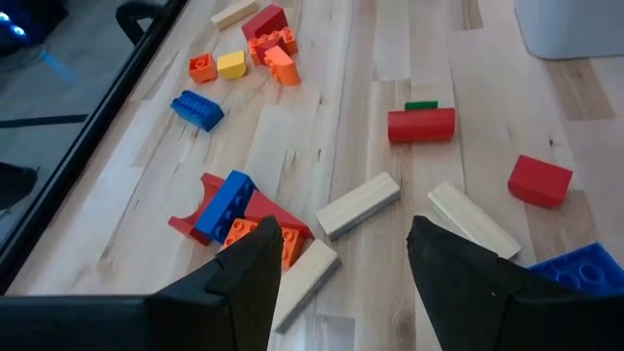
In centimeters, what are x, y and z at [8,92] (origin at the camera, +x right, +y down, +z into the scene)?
(-244.2, -68.7, 249.1)

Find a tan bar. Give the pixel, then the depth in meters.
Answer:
[304, 283], 0.248 meters

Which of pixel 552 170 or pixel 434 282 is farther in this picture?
pixel 552 170

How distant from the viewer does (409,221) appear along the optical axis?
0.892 feet

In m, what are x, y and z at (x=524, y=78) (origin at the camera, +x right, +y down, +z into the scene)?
(0.220, -0.105, 0.329)

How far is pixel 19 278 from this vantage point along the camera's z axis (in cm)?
33.0

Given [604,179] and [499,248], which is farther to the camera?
[604,179]

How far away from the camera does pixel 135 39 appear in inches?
23.11

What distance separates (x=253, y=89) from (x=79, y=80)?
2632mm

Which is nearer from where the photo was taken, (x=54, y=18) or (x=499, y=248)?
(x=499, y=248)

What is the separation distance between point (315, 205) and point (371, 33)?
26.4 cm

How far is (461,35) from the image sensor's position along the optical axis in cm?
38.5

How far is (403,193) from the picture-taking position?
0.288 meters

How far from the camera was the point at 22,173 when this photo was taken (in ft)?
5.794

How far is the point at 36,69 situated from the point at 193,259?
3.350 m

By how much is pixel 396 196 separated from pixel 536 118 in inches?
6.30

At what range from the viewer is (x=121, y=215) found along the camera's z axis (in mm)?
347

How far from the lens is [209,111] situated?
0.380 meters
